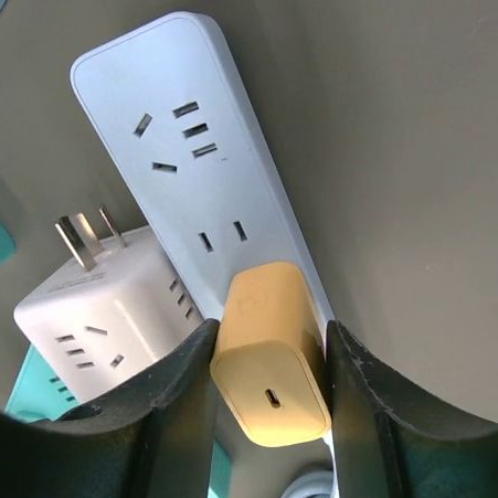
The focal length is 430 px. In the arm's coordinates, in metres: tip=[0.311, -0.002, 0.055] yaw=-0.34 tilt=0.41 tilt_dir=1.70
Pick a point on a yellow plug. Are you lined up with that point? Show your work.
Yellow plug: at (267, 367)
Going straight down, the gripper lands at: (275, 327)
Gap right in the image ≈ 0.004 m
Gap up in the image ≈ 0.008 m (measured in the arm's xy plane; from this camera angle, the point appears below the landing spot)
Image right, in the arm's axes = (cos(yaw), sin(yaw)) = (cos(-0.34), sin(-0.34)) = (0.943, -0.333)
Image up, in the arm's axes = (-sin(yaw), cos(yaw)) = (0.333, 0.943)
Move = gap right × image right + gap up × image up = 0.004 × (0.943, -0.333) + 0.008 × (0.333, 0.943) = (0.006, 0.006) m
New position = tip + move = (0.311, -0.002) + (0.006, 0.006) = (0.317, 0.004) m
Distance to move = √(0.006² + 0.006²) = 0.008 m
Lined up (within 0.02 m)? 0.008 < 0.02, so yes
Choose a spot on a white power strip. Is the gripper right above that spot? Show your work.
White power strip: at (161, 94)
Going straight down, the gripper lands at: (275, 327)
Gap right in the image ≈ -0.038 m
Gap up in the image ≈ 0.072 m
Image right, in the arm's axes = (cos(yaw), sin(yaw)) = (cos(-0.34), sin(-0.34)) = (0.943, -0.333)
Image up, in the arm's axes = (-sin(yaw), cos(yaw)) = (0.333, 0.943)
Move = gap right × image right + gap up × image up = -0.038 × (0.943, -0.333) + 0.072 × (0.333, 0.943) = (-0.012, 0.081) m
New position = tip + move = (0.311, -0.002) + (-0.012, 0.081) = (0.299, 0.079) m
Distance to move = √((-0.012)² + 0.081²) = 0.082 m
Lined up (within 0.02 m)? 0.082 ≥ 0.02, so no
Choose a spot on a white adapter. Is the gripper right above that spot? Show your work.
White adapter: at (113, 311)
Going straight down, the gripper lands at: (275, 327)
Gap right in the image ≈ -0.053 m
Gap up in the image ≈ 0.007 m
Image right, in the arm's axes = (cos(yaw), sin(yaw)) = (cos(-0.34), sin(-0.34)) = (0.943, -0.333)
Image up, in the arm's axes = (-sin(yaw), cos(yaw)) = (0.333, 0.943)
Move = gap right × image right + gap up × image up = -0.053 × (0.943, -0.333) + 0.007 × (0.333, 0.943) = (-0.048, 0.024) m
New position = tip + move = (0.311, -0.002) + (-0.048, 0.024) = (0.263, 0.022) m
Distance to move = √((-0.048)² + 0.024²) = 0.054 m
Lined up (within 0.02 m)? 0.054 ≥ 0.02, so no
